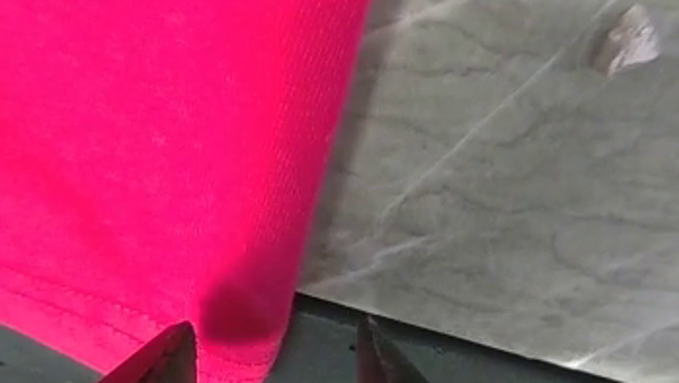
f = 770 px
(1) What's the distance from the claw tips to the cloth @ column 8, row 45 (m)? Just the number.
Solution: 0.071
